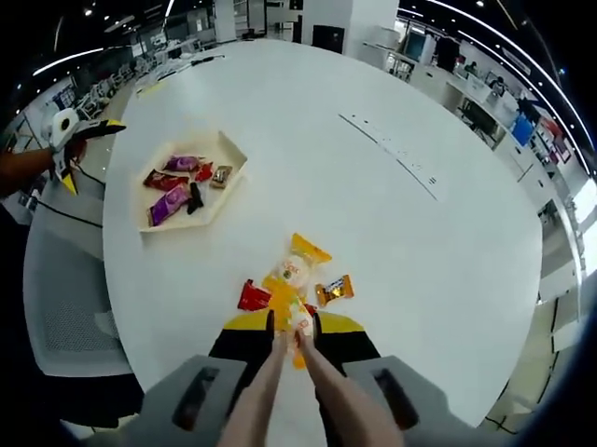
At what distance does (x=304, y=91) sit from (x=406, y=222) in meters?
0.45

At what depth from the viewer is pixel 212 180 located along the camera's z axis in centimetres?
28.3

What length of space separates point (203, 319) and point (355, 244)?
0.21 m

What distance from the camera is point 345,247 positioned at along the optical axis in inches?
9.76

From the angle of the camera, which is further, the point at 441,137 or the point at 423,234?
the point at 441,137

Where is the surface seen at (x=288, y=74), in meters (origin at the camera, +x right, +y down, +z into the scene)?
(-0.026, -0.534, 0.547)

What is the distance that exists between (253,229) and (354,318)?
0.17m

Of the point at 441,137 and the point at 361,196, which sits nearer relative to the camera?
the point at 361,196

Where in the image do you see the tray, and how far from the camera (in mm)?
[229,154], 307 mm

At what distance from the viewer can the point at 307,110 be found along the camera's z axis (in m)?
0.41

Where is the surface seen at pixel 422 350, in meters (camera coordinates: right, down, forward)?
(0.163, 0.163, 0.178)

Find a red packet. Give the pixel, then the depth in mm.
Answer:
(252, 296), 202 mm

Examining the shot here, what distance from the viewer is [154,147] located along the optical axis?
35.0cm

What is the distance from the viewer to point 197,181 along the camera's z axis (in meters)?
0.28

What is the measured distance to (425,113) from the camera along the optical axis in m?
0.48

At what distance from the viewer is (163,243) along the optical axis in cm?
24.1

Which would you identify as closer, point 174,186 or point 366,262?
point 366,262

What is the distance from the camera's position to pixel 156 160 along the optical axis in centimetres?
28.8

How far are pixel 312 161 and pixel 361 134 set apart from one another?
0.15 m
